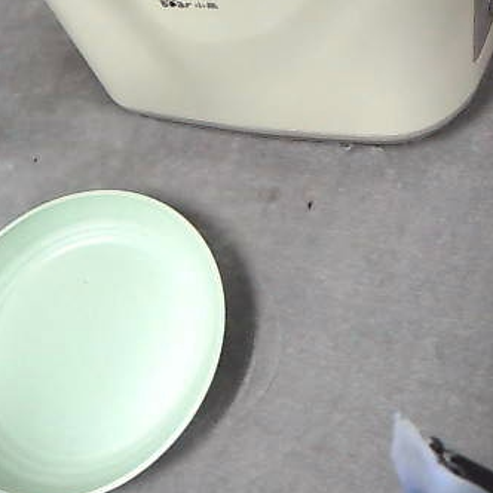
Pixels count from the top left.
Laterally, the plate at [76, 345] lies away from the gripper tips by 59 mm to the left.
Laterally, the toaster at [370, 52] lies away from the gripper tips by 95 mm to the right.
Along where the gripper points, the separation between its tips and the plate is 268 mm.
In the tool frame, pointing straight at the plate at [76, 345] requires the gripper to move down.
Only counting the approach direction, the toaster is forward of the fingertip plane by 229 mm.
